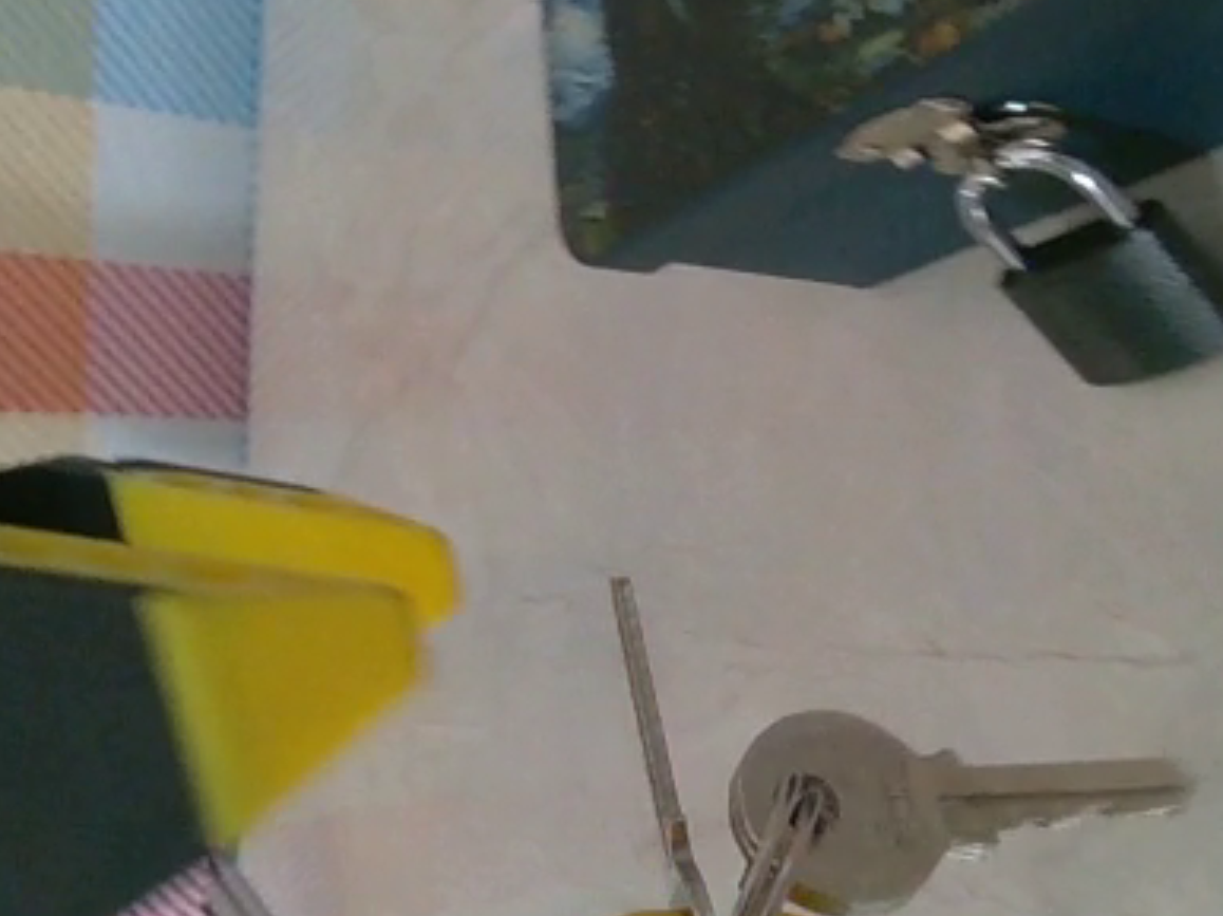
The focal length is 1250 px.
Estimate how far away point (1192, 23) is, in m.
0.162
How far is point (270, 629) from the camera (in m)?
0.162
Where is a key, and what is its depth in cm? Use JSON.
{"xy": [907, 806], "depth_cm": 10.0}
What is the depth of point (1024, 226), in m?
0.211
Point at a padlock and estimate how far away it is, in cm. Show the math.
Location: (1126, 290)
Opposite edges: (1033, 324), (1157, 207)
Apparent span = √((1157 - 1033)² + (324 - 207)²) = 170 px
Real span ≈ 2.9 cm
Depth = focal length × real span / apparent span = 1250 × 2.9 / 170 = 21.3 cm
